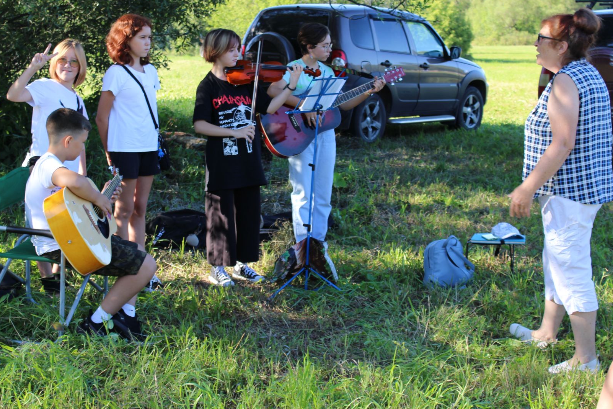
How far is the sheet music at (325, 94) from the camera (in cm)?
421.9
